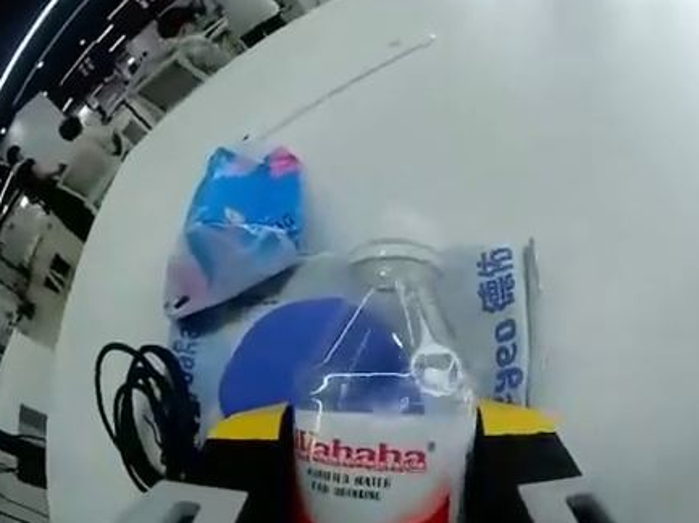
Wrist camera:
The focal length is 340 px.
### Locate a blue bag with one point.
(241, 221)

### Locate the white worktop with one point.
(664, 171)

